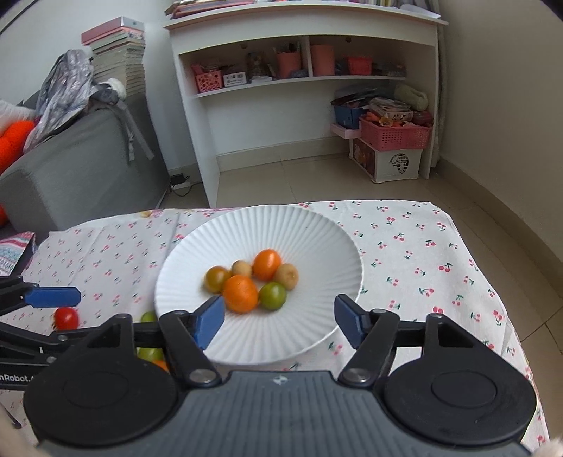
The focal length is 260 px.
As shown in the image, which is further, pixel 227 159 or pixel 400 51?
pixel 227 159

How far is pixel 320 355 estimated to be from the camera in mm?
216

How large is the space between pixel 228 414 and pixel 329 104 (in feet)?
4.552

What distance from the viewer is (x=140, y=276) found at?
0.316m

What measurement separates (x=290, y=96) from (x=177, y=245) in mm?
1126

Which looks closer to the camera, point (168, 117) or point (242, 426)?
point (242, 426)

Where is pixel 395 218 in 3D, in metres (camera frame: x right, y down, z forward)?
(0.166, -0.030, 0.347)

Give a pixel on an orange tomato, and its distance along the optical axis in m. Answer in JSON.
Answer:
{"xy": [266, 265], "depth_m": 0.276}

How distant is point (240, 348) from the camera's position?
20.1cm

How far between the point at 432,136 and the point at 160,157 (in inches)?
48.41

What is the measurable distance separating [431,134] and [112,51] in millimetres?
1345

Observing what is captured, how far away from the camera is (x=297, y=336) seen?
0.674ft

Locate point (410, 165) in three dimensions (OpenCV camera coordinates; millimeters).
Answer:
(588, -332, 1034)

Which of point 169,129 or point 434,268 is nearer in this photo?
point 434,268

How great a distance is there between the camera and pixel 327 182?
1.131 meters

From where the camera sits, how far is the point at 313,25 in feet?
2.072

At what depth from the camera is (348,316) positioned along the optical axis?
108mm

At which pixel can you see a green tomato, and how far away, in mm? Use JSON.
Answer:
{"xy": [273, 295], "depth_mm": 247}

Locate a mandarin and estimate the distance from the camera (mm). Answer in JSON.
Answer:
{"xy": [240, 293], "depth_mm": 241}

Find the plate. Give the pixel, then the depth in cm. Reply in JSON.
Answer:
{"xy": [211, 246], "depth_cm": 31.1}

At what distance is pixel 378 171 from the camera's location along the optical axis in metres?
1.045

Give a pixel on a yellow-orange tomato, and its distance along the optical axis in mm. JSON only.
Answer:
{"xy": [216, 280], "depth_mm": 259}
